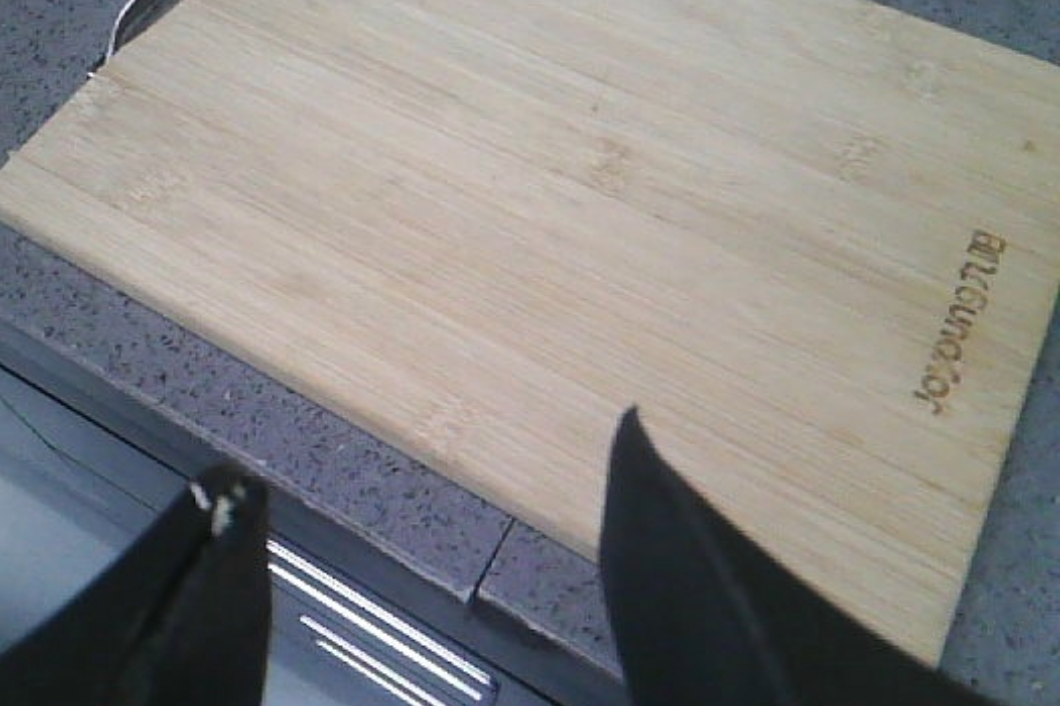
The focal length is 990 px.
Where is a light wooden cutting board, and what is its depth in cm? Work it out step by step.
Position in the image: (561, 166)
Endpoints: (112, 61), (1026, 382)
Apparent size = sqrt((1026 - 112)^2 + (382 - 61)^2) = 969 px
Real size: about 32.7 cm
Distance from the camera = focal length * real size / apparent size = 990 * 32.7 / 969 = 33.4 cm
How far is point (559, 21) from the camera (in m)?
0.381
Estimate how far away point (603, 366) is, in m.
0.305
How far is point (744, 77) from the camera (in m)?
0.362
